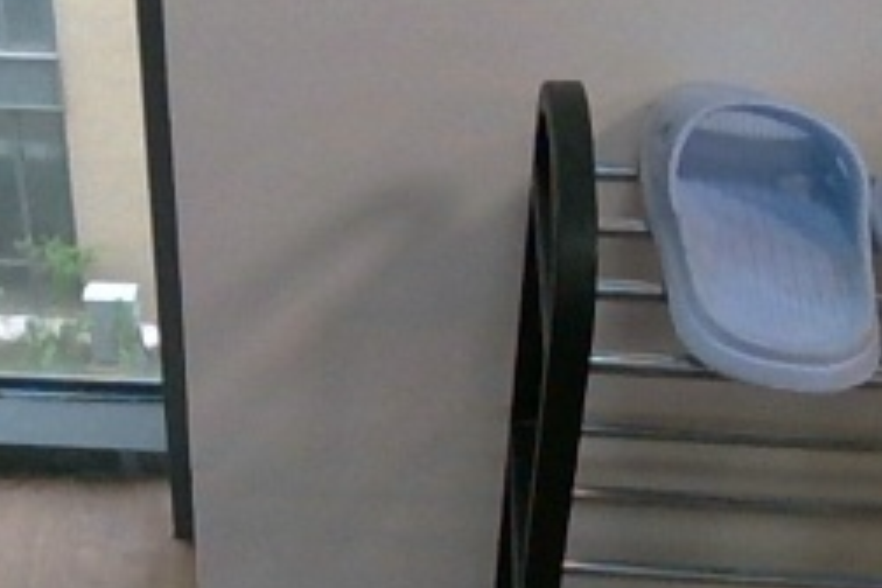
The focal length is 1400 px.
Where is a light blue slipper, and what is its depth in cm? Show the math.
Location: (757, 190)
Endpoints: (660, 245), (866, 230)
Size in the image = √((866 − 660)² + (245 − 230)²) = 207 px
Physical size ≈ 8.5 cm
Depth = focal length × physical size / size in the image = 1400 × 8.5 / 207 = 57.5 cm
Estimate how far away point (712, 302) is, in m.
0.54
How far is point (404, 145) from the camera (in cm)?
68.9
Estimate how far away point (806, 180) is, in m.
0.60
